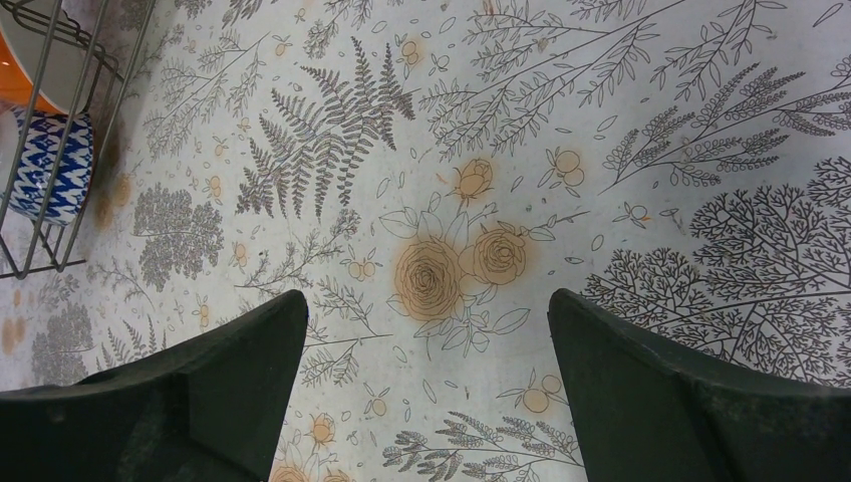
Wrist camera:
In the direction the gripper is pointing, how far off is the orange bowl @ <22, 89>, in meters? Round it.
Looks like 0.21 m.
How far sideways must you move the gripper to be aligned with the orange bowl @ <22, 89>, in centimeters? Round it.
Probably 30 cm to the left.
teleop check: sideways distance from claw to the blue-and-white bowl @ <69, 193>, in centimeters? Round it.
Looks like 30 cm to the left.
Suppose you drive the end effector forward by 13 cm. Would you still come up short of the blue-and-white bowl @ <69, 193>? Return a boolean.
true
